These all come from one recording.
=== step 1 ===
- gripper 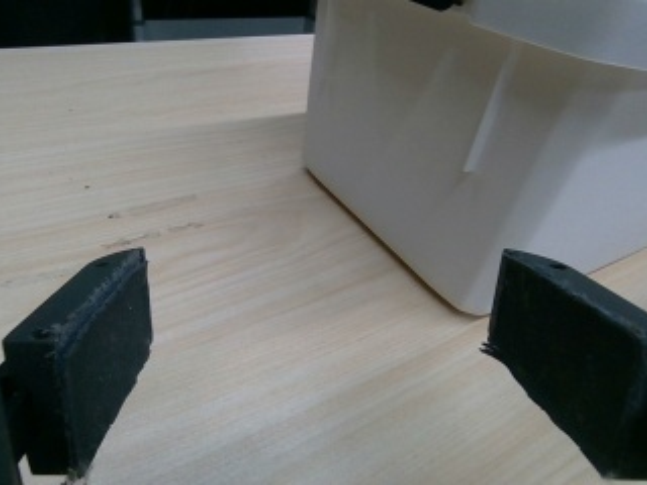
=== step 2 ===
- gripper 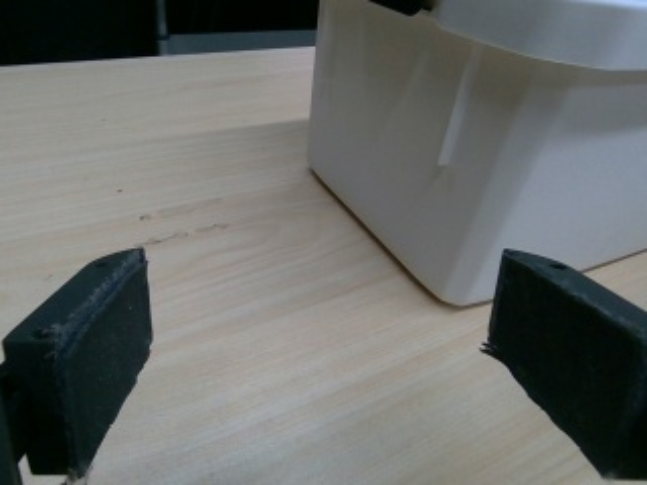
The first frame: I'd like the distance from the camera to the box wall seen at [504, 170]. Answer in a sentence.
In camera coordinates, the box wall seen at [504, 170] has a depth of 169 mm.
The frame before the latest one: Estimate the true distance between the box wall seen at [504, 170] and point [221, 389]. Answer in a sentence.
The distance from the box wall seen at [504, 170] to point [221, 389] is 136 mm.
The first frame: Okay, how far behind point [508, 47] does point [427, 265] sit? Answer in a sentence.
Behind point [508, 47], at a greater camera distance, sits point [427, 265], by 65 mm.
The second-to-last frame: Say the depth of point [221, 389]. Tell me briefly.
The distance from the camera to point [221, 389] is 169 mm.
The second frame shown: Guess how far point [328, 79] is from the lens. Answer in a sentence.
The estimated depth of point [328, 79] from the camera is 270 mm.
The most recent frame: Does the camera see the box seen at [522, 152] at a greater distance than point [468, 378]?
nope
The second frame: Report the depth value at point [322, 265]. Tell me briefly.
By my estimate, point [322, 265] is 243 mm from the camera.
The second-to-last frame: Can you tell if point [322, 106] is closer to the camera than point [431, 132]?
nope
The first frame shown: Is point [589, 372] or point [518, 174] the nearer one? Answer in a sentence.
Of point [589, 372] and point [518, 174], the one in front from the camera's view is point [589, 372].
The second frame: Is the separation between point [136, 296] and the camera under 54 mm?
nope
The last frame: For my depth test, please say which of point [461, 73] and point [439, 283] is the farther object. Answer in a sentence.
Between point [461, 73] and point [439, 283], the object deeper in the scene is point [439, 283].
